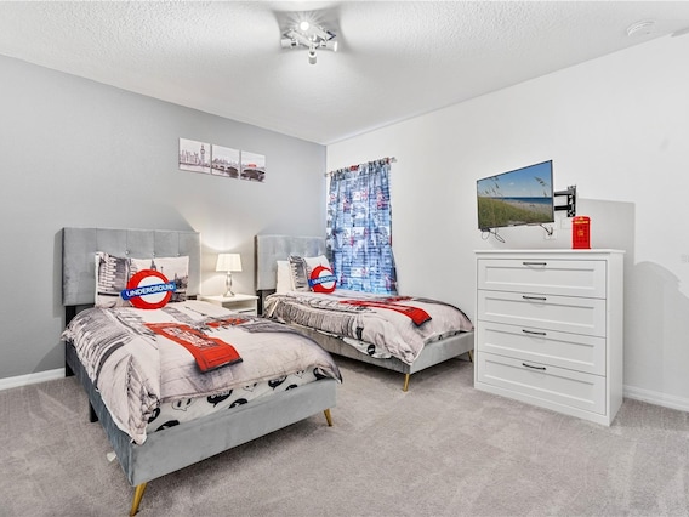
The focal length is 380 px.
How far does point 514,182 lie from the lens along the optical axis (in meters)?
2.93

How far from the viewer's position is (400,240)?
4380mm

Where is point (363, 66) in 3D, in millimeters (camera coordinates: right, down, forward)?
(148, -1548, 3045)

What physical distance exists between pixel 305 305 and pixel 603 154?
279 cm

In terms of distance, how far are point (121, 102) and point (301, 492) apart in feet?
11.7

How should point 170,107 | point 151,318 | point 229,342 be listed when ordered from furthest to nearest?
point 170,107 > point 151,318 > point 229,342

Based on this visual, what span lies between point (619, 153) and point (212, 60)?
318 centimetres

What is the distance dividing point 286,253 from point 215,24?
2.61 meters

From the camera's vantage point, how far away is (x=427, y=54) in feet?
9.41

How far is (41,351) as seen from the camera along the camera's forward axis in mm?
3017

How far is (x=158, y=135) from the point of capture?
367 centimetres

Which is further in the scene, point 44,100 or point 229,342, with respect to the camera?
point 44,100

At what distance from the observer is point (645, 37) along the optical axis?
2675 millimetres

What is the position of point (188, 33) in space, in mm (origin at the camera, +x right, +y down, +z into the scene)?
(-1076, -1550, 2577)

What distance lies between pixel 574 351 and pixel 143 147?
394 centimetres

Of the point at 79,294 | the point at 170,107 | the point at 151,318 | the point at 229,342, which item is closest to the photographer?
the point at 229,342

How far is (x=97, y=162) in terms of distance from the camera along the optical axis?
3.29m

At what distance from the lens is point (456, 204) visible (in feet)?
12.7

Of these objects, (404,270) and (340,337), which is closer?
(340,337)

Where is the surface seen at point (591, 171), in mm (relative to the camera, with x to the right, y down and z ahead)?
(1933, -680, 3009)

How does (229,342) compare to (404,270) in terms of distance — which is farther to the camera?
(404,270)

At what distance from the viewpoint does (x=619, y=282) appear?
255 cm

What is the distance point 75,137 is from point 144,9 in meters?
1.46
